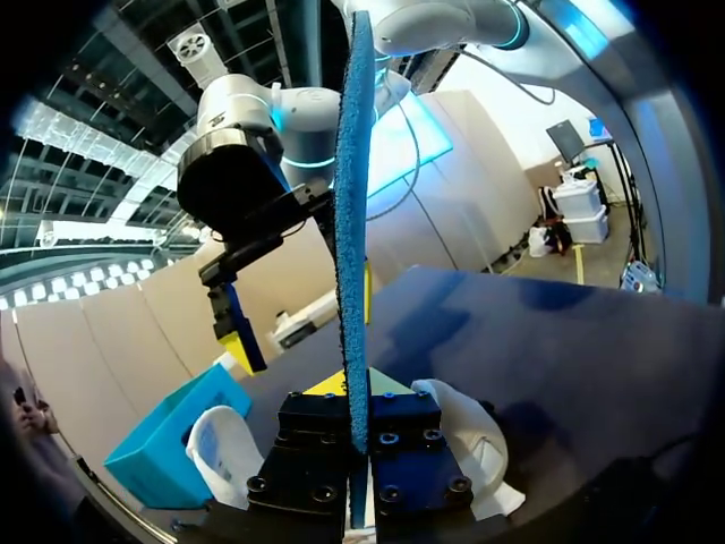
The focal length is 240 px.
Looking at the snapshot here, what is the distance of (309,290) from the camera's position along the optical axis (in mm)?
2190

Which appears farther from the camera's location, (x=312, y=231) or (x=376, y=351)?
(x=312, y=231)

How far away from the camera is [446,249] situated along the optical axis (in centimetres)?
205.1

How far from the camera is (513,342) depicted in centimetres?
24.2

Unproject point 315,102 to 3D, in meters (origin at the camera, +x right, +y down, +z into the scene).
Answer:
(-0.057, -0.223, 0.242)

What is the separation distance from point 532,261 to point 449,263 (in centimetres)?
82.9

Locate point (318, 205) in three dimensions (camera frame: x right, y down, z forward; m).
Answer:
(-0.031, -0.053, 0.171)

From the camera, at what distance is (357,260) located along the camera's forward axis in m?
0.059

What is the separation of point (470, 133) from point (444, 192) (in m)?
0.811

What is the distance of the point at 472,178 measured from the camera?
1997mm

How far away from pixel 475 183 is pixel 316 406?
2.434 metres

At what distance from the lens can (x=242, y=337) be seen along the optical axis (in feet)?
0.523

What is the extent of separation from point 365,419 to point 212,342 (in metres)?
2.544

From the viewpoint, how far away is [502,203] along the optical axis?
2082 millimetres

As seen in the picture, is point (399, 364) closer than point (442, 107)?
Yes

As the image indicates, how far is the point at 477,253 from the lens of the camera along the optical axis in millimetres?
2090

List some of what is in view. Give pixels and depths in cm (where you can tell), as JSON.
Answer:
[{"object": "shoe", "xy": [459, 418]}, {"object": "insole", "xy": [354, 227], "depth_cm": 5.6}]

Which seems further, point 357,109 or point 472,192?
point 472,192
